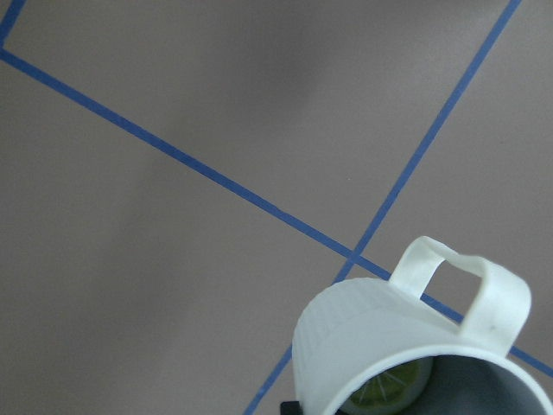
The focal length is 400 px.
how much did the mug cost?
Can't tell from the photo.
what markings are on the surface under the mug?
It has straight blue lines that cross each other on a grey background.
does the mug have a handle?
Yes, it does.
Say the depth of pixel x=70, y=307. Roughly is fine. Say it as you would aloud.
Forty-one centimetres.
Which of the point at x=390, y=391 and pixel x=246, y=86 is at the greater distance from the camera?
Pixel x=246, y=86.
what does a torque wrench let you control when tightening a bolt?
The torque applied to it.
Depth estimate for the cup at x=380, y=341, please. Roughly is fine. Say it as you would aloud.
Fifteen centimetres.
